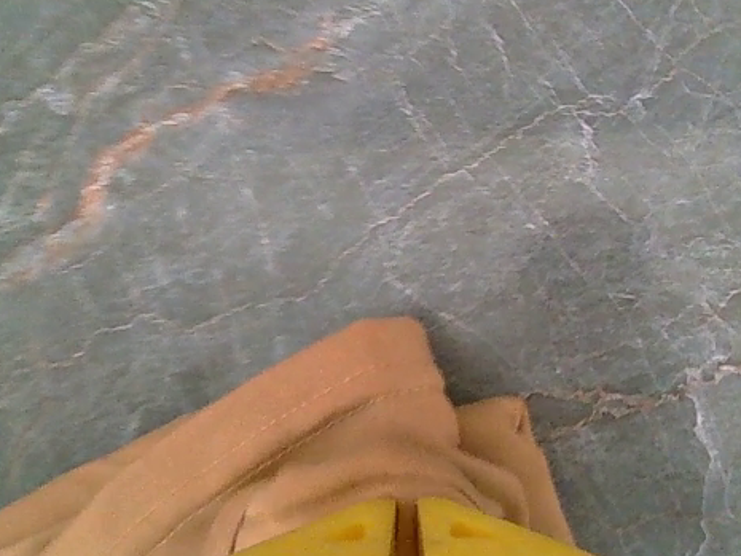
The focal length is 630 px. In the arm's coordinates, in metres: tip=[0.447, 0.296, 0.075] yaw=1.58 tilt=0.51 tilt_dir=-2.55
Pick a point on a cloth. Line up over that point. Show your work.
Cloth: pixel (352, 421)
Spot straight below the gripper: (440, 485)
Error right in the image ≈ -0.018 m
Error up in the image ≈ 0.009 m
Image right, in the arm's axes = (cos(yaw), sin(yaw)) = (cos(1.58), sin(1.58)) = (-0.009, 1.000)
Image up, in the arm's axes = (-sin(yaw), cos(yaw)) = (-1.000, -0.009)
Move = error right × image right + error up × image up = -0.018 × (-0.009, 1.000) + 0.009 × (-1.000, -0.009) = (-0.009, -0.018) m
Target = tip + move = (0.447, 0.296) + (-0.009, -0.018) = (0.438, 0.278) m
Distance to move = √((-0.009)² + (-0.018)²) = 0.02012 m
Lined up before moving (within 0.02 m)? 0.02012 ≥ 0.02, so no
